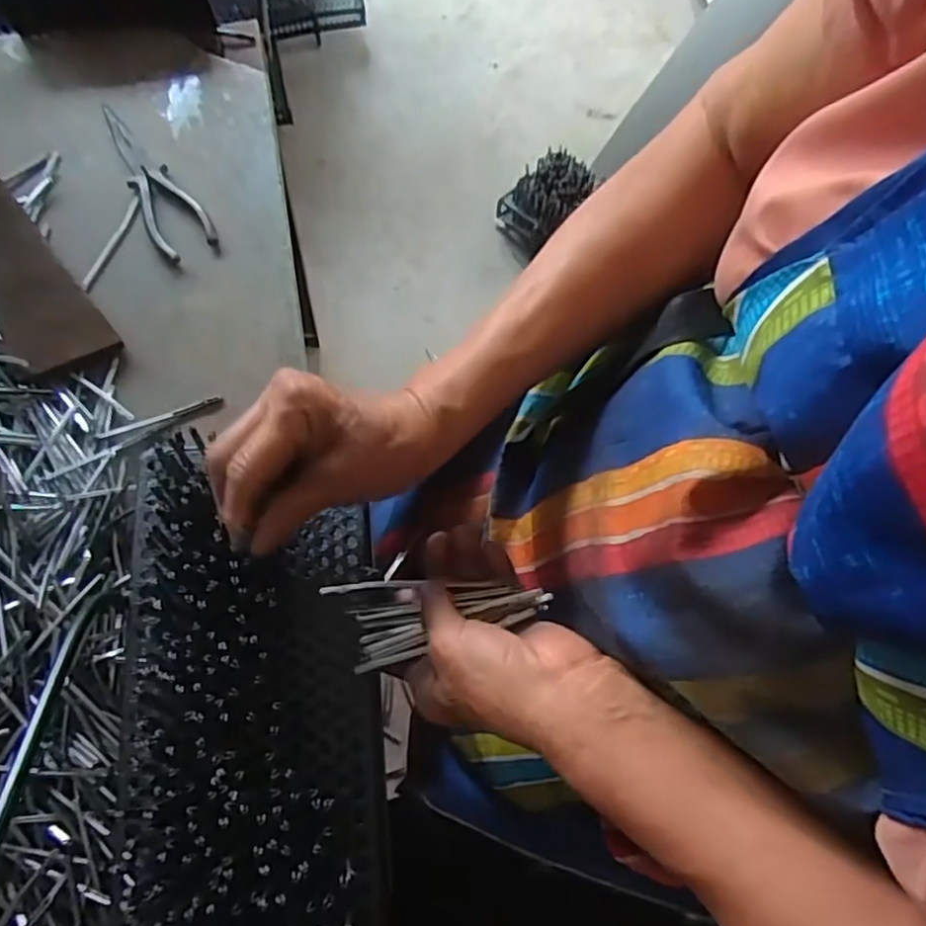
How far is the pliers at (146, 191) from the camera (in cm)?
59.0
